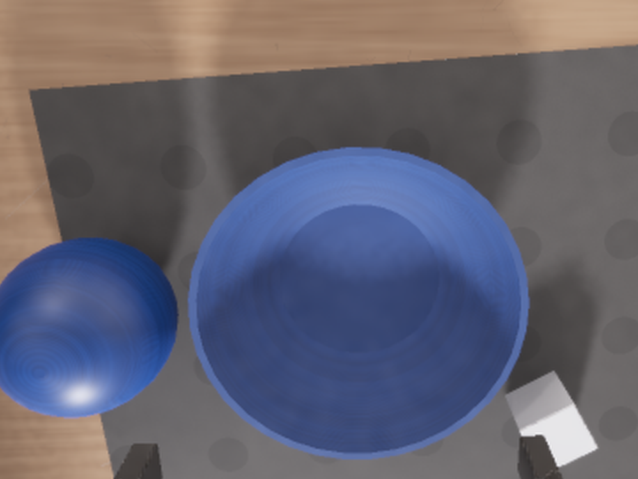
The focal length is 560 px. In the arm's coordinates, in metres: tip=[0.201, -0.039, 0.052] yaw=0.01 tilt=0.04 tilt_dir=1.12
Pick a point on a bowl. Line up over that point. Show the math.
Bowl: at (358, 304)
Going straight down, the gripper lands at: (346, 303)
Gap right in the image ≈ 0.006 m
Gap up in the image ≈ -0.001 m
Image right, in the arm's axes = (cos(yaw), sin(yaw)) = (cos(0.01), sin(0.01)) = (1.000, 0.010)
Image up, in the arm's axes = (-sin(yaw), cos(yaw)) = (-0.010, 1.000)
Move = gap right · image right + gap up · image up = 0.006 · (1.000, 0.010) + (-0.001) · (-0.010, 1.000) = (0.006, -0.001) m
New position = tip + move = (0.201, -0.039) + (0.006, -0.001) = (0.207, -0.040) m
Length of the move = √(0.006² + (-0.001)²) = 0.006 m
Lined up before moving (within 0.02 m)? 0.006 < 0.02, so yes
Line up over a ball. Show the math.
Ball: at (80, 327)
Going straight down, the gripper lands at: (346, 303)
Gap right in the image ≈ -0.087 m
Gap up in the image ≈ 0.022 m, ignoring height (the point only appears below the landing spot because of the viewpoint)
Image right, in the arm's axes = (cos(yaw), sin(yaw)) = (cos(0.01), sin(0.01)) = (1.000, 0.010)
Image up, in the arm's axes = (-sin(yaw), cos(yaw)) = (-0.010, 1.000)
Move = gap right · image right + gap up · image up = -0.087 · (1.000, 0.010) + 0.022 · (-0.010, 1.000) = (-0.087, 0.021) m
New position = tip + move = (0.201, -0.039) + (-0.087, 0.021) = (0.114, -0.018) m
Length of the move = √((-0.087)² + 0.021²) = 0.089 m
Lined up before moving (within 0.02 m)? 0.089 ≥ 0.02, so no
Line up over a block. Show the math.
Block: at (552, 417)
Going straight down, the gripper lands at: (346, 303)
Gap right in the image ≈ 0.088 m
Gap up in the image ≈ -0.046 m
Image right, in the arm's axes = (cos(yaw), sin(yaw)) = (cos(0.01), sin(0.01)) = (1.000, 0.010)
Image up, in the arm's axes = (-sin(yaw), cos(yaw)) = (-0.010, 1.000)
Move = gap right · image right + gap up · image up = 0.088 · (1.000, 0.010) + (-0.046) · (-0.010, 1.000) = (0.088, -0.045) m
New position = tip + move = (0.201, -0.039) + (0.088, -0.045) = (0.289, -0.084) m
Length of the move = √(0.088² + (-0.045)²) = 0.099 m
Lined up before moving (within 0.02 m)? 0.099 ≥ 0.02, so no
